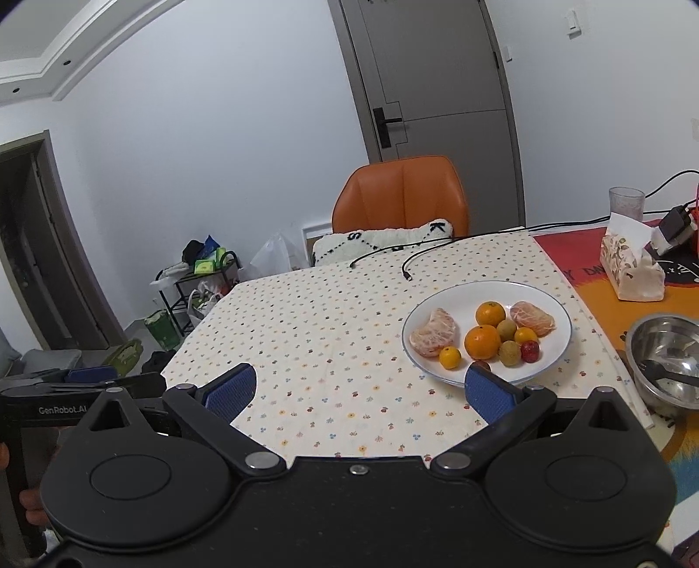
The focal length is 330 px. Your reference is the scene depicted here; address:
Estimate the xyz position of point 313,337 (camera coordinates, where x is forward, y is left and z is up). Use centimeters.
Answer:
(50.0, 7.2, -7.5)

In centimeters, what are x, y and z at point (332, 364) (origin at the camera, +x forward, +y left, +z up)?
(43.0, 3.6, -10.2)

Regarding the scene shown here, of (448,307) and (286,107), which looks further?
(286,107)

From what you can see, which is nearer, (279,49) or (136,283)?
(279,49)

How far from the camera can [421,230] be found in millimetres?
974

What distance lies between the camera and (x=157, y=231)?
6.735 ft

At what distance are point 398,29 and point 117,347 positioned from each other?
3.236 meters

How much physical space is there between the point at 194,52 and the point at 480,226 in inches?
84.04

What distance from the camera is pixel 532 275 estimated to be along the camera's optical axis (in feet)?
1.634

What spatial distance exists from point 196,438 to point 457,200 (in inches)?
37.26

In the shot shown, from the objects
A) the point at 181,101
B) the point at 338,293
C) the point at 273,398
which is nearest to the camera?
the point at 273,398

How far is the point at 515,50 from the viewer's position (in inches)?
46.25

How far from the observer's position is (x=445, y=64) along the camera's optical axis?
1447mm

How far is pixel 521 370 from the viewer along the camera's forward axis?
321mm

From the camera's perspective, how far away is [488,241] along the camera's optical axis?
655mm

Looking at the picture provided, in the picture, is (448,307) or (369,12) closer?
(448,307)

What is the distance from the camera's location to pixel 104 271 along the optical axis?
86.68 inches

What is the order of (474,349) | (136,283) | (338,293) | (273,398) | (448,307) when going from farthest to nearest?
(136,283), (338,293), (448,307), (273,398), (474,349)

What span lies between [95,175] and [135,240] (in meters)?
0.676

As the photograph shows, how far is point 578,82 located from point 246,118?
5.668 feet

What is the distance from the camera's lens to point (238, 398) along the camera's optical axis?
111mm

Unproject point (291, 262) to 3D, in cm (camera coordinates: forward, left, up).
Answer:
(183.1, 38.7, 14.7)

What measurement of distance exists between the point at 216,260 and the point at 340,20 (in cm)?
164.8
